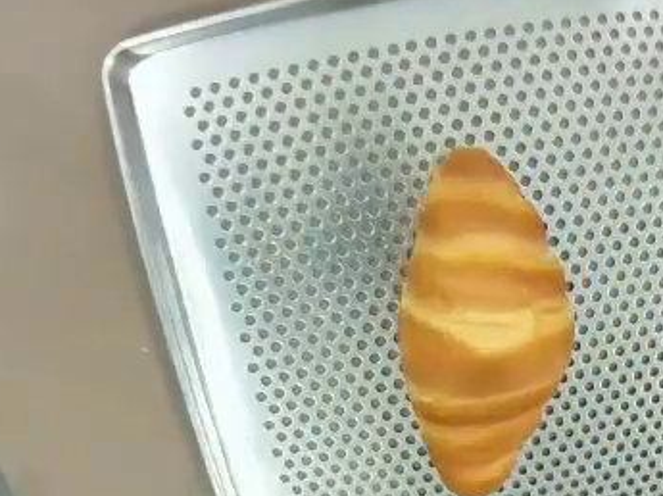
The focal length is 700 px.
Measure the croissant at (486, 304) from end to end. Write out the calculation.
Actual size ≈ 14.0 cm
Opposite edges: (486, 152), (486, 495)
Size in the image = 495 - 152 = 343 px
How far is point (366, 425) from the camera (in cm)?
30.9
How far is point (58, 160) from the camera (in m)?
0.267
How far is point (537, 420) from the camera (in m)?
0.279
